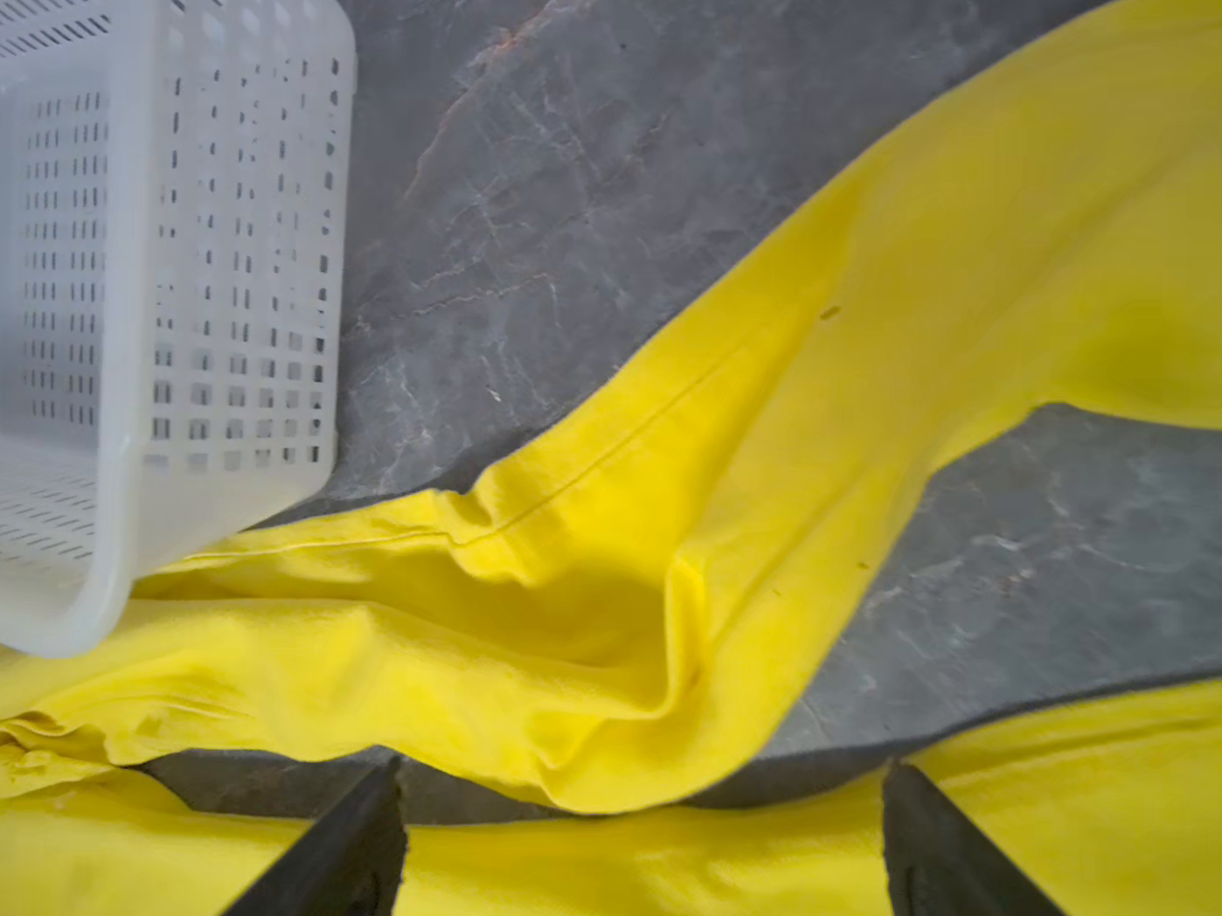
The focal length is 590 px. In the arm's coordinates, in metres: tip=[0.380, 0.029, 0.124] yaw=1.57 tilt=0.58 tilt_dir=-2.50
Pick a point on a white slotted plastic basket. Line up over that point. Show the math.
White slotted plastic basket: at (74, 131)
Spot straight below the gripper: (727, 671)
Offset right in the image ≈ -0.369 m
Offset up in the image ≈ 0.220 m
Image right, in the arm's axes = (cos(yaw), sin(yaw)) = (cos(1.57), sin(1.57)) = (0.001, 1.000)
Image up, in the arm's axes = (-sin(yaw), cos(yaw)) = (-1.000, 0.001)
Move = offset right * image right + offset up * image up = -0.369 * (0.001, 1.000) + 0.220 * (-1.000, 0.001) = (-0.220, -0.369) m
Target = tip + move = (0.380, 0.029) + (-0.220, -0.369) = (0.160, -0.340) m
Distance to move = sqrt((-0.220)^2 + (-0.369)^2) = 0.430 m
Lined up before the move (within 0.02 m)? 0.430 >= 0.02, so no
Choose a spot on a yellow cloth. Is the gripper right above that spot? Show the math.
Yellow cloth: at (1164, 230)
Spot straight below the gripper: (727, 671)
Offset right in the image ≈ 0.099 m
Offset up in the image ≈ 0.104 m
Image right, in the arm's axes = (cos(yaw), sin(yaw)) = (cos(1.57), sin(1.57)) = (0.001, 1.000)
Image up, in the arm's axes = (-sin(yaw), cos(yaw)) = (-1.000, 0.001)
Move = offset right * image right + offset up * image up = 0.099 * (0.001, 1.000) + 0.104 * (-1.000, 0.001) = (-0.104, 0.099) m
Target = tip + move = (0.380, 0.029) + (-0.104, 0.099) = (0.276, 0.128) m
Distance to move = sqrt((-0.104)^2 + 0.099^2) = 0.144 m
Lined up (within 0.02 m)? 0.144 >= 0.02, so no
